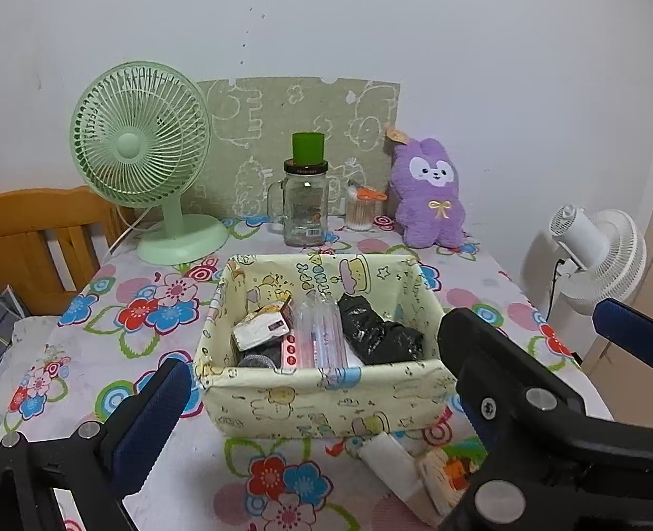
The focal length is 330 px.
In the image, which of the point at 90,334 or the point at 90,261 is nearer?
the point at 90,334

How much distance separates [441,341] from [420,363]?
0.125 metres

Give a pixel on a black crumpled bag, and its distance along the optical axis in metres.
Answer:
(376, 330), 0.297 metres

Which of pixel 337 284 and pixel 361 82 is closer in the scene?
pixel 337 284

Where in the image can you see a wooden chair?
[25, 237]

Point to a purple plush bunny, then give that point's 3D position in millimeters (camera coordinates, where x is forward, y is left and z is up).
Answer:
(428, 200), at (544, -180, 113)

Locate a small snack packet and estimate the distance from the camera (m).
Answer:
[262, 324], 0.273 m

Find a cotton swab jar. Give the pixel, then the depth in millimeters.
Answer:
[360, 211], 595 millimeters

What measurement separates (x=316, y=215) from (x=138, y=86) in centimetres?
33.6

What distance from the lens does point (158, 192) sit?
1.356ft

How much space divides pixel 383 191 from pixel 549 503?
668 mm

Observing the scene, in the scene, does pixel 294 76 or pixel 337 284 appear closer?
pixel 337 284

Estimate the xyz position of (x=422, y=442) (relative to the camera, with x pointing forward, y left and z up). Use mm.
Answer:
(252, -86, -158)

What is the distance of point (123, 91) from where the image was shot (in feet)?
1.017

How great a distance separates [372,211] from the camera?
1.981 ft

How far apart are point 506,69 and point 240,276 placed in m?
0.688

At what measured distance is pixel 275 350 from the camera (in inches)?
11.39

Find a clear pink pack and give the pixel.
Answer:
[318, 332]

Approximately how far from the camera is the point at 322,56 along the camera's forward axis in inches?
20.18

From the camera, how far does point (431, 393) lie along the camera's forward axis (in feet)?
0.745

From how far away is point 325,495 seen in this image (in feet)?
0.686

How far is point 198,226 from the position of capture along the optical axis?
22.11 inches

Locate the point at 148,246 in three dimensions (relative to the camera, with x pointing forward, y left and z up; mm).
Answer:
(503, 308, 34)
